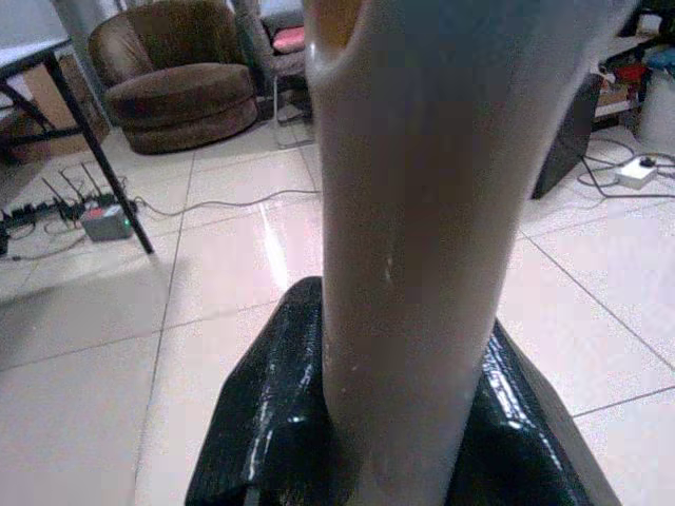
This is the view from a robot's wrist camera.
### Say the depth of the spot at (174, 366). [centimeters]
I'd say 101 centimeters.

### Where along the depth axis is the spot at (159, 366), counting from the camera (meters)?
Roughly 1.01 meters from the viewpoint.

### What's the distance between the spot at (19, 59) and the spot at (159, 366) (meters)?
Around 0.73 meters, point to point.

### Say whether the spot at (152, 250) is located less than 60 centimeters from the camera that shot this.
Nope.

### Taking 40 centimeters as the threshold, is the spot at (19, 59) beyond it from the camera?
Yep.

